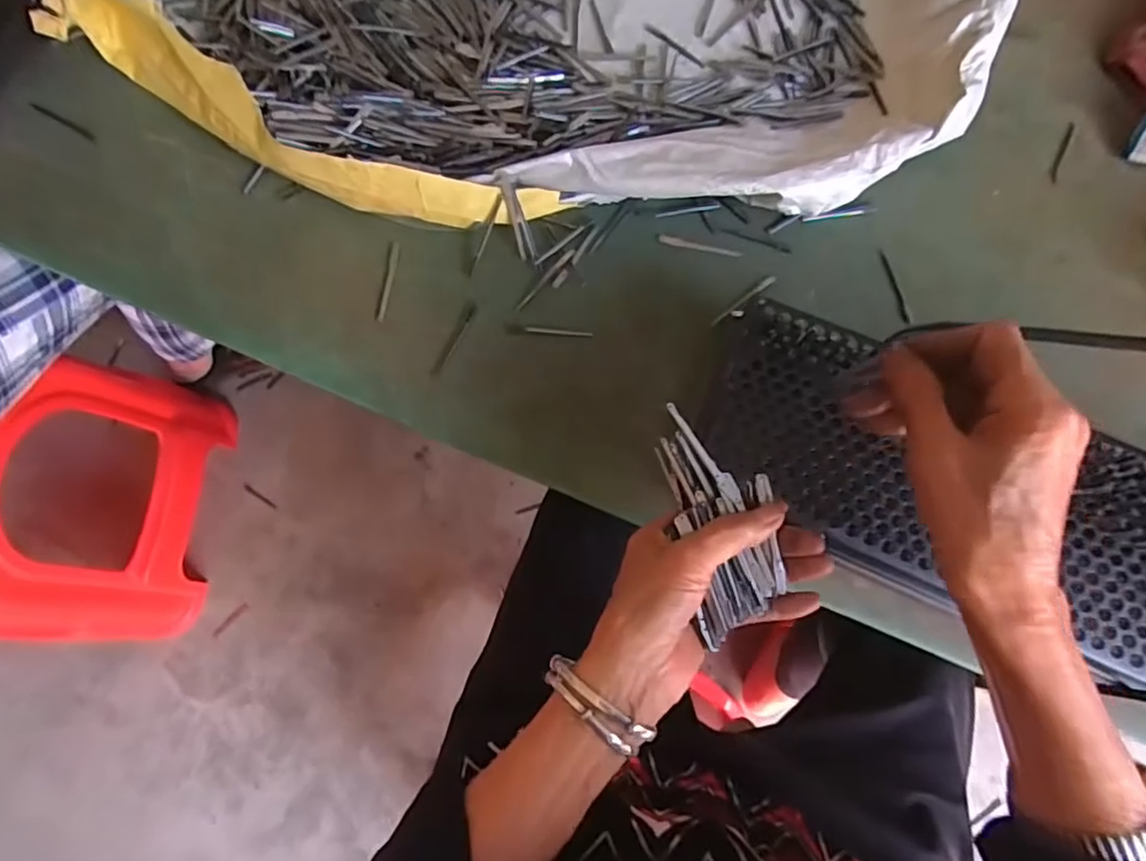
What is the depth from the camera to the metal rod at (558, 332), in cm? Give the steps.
Opposite edges: (523, 329), (593, 335)
Real span parallel to the image plane ≈ 5.5 cm
Span in the image = √((593 - 523)² + (335 - 329)²) = 70 px
Focal length ≈ 620 px
Distance = focal length × real span / span in the image = 620 × 5.5 / 70 = 48.7 cm
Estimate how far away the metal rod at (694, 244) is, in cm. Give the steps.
Opposite edges: (656, 237), (740, 256)
Real span parallel to the image plane ≈ 7.0 cm
Span in the image = √((740 - 656)² + (256 - 237)²) = 86 px
Distance = focal length × real span / span in the image = 620 × 7.0 / 86 = 50.5 cm
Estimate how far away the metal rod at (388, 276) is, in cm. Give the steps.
Opposite edges: (396, 241), (379, 321)
Real span parallel to the image plane ≈ 6.6 cm
Span in the image = √((396 - 379)² + (321 - 241)²) = 82 px
Distance = focal length × real span / span in the image = 620 × 6.6 / 82 = 49.9 cm
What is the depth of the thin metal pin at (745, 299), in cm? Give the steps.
Opposite edges: (713, 326), (773, 275)
Real span parallel to the image plane ≈ 6.3 cm
Span in the image = √((773 - 713)² + (326 - 275)²) = 79 px
Distance = focal length × real span / span in the image = 620 × 6.3 / 79 = 49.4 cm
